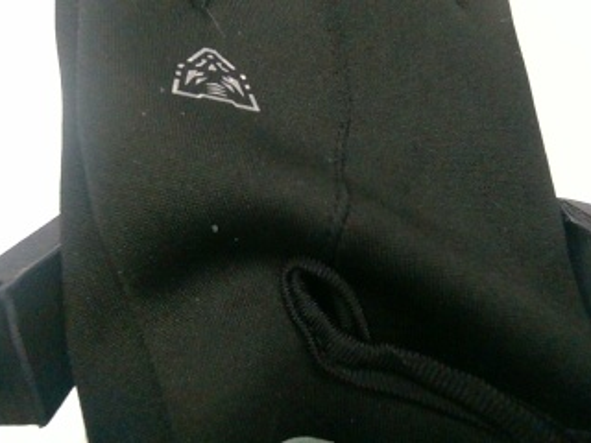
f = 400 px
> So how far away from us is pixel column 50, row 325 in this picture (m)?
0.073 m
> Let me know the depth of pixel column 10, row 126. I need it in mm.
114 mm
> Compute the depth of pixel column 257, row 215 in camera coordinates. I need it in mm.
73 mm
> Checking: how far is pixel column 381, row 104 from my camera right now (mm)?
83 mm
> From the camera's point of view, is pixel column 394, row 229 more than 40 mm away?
yep
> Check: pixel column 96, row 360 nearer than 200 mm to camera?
yep
